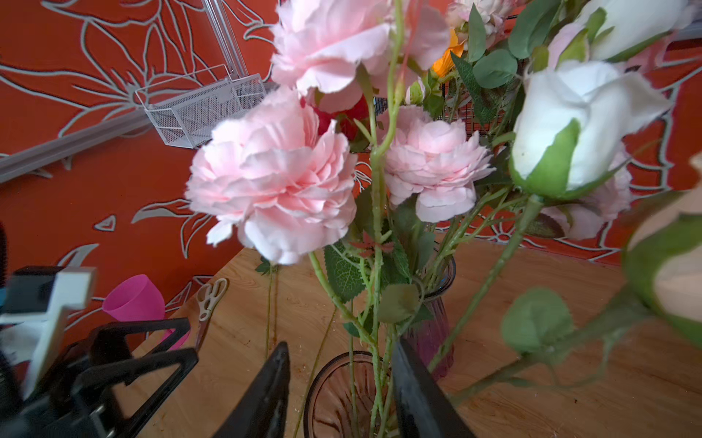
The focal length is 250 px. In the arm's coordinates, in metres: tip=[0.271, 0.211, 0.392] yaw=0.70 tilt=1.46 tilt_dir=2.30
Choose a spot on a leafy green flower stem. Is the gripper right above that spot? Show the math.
Leafy green flower stem: pixel (535, 203)
Where the gripper would land: below the image
Gap right in the image ≈ 0.103 m
Gap up in the image ≈ 0.061 m
Image right, in the arm's axes = (cos(yaw), sin(yaw)) = (cos(0.70), sin(0.70)) = (0.765, 0.644)
Image up, in the arm's axes = (-sin(yaw), cos(yaw)) = (-0.644, 0.765)
Move = gap right * image right + gap up * image up = 0.103 * (0.765, 0.644) + 0.061 * (-0.644, 0.765) = (0.040, 0.113) m
Goal = tip + move = (0.271, 0.211) + (0.040, 0.113) = (0.311, 0.324) m
Length of the move = sqrt(0.040^2 + 0.113^2) = 0.120 m
Lined up (within 0.02 m)? 0.120 >= 0.02, so no
